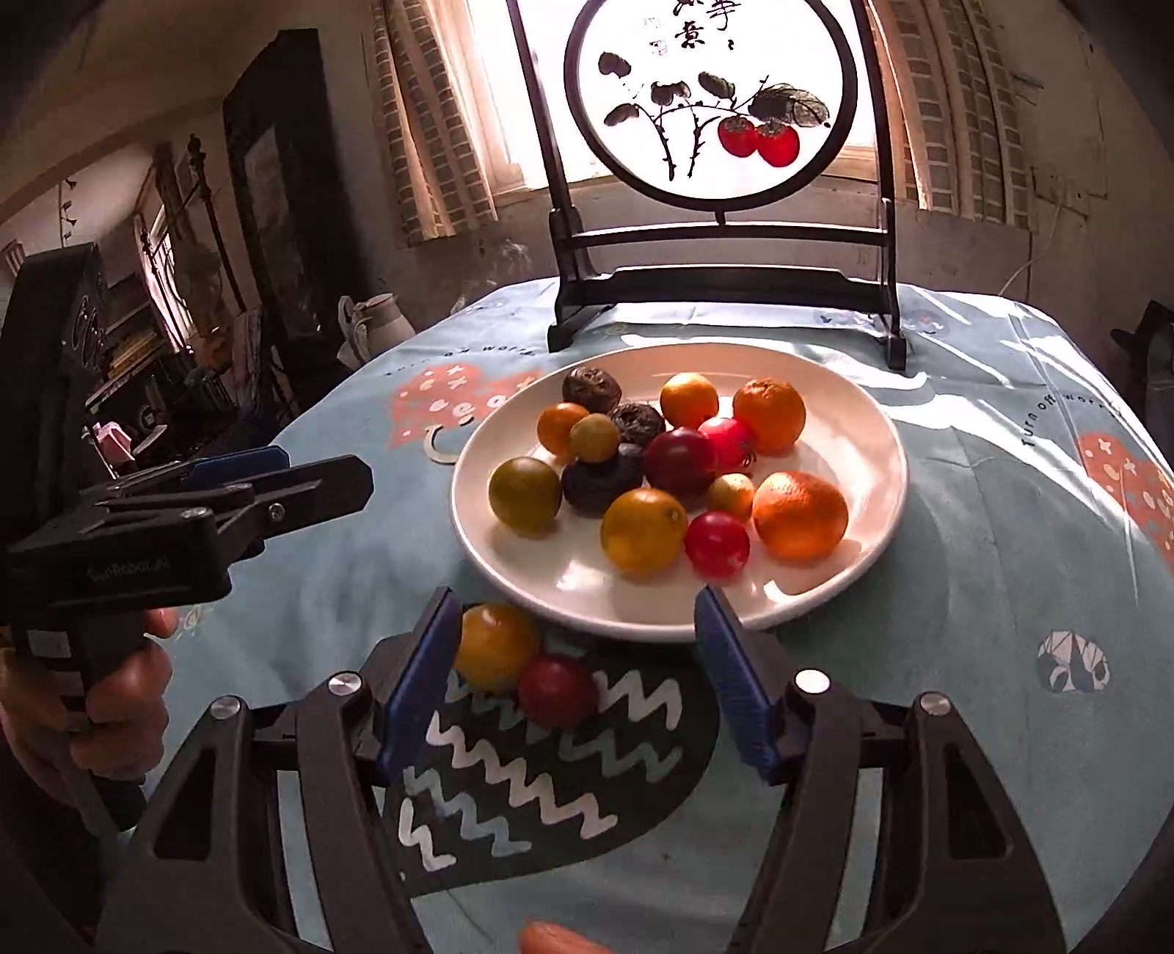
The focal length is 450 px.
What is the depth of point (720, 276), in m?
0.41
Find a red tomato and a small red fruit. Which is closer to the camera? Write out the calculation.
Red tomato: pixel (715, 538), depth ≈ 18.2 cm
Small red fruit: pixel (735, 130), depth ≈ 30.5 cm
Comparison: 18.2 < 30.5
Closer: red tomato
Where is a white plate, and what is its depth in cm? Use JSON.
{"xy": [564, 577], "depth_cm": 21.2}
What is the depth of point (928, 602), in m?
0.15
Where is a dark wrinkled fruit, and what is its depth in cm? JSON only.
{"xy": [593, 389], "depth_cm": 31.0}
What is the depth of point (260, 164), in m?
1.01
